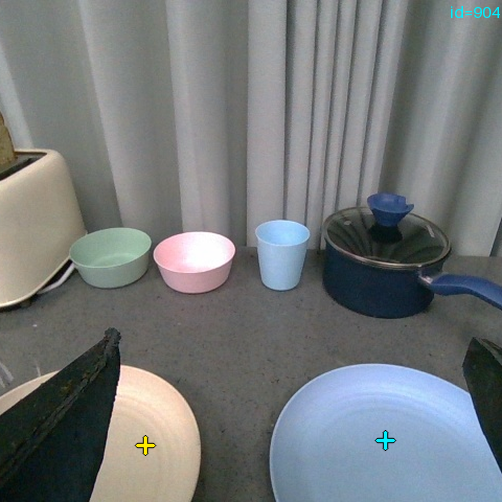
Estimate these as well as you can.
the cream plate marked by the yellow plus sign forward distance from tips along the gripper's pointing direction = 15.7 cm
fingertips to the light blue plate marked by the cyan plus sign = 33.5 cm
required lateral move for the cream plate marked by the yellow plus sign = Left
